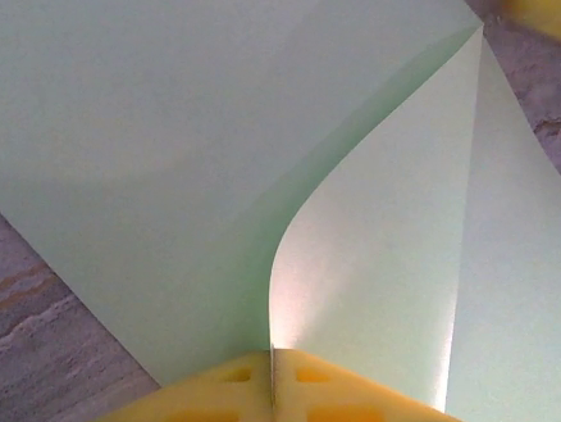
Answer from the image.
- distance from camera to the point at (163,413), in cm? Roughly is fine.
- 7 cm
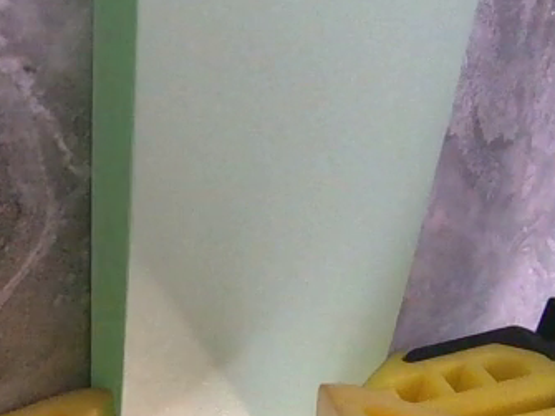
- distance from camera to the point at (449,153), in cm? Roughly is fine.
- 17 cm
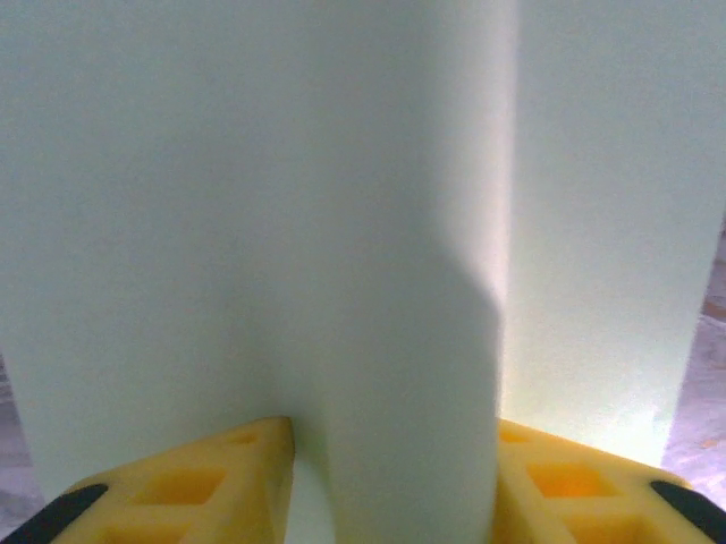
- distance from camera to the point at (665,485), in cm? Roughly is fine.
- 6 cm
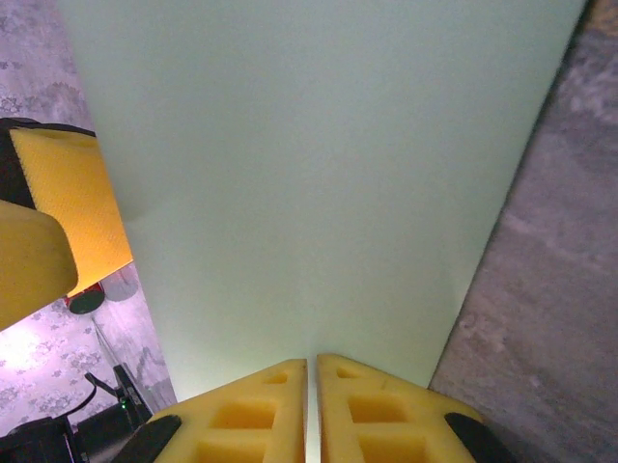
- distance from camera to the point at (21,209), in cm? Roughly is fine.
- 7 cm
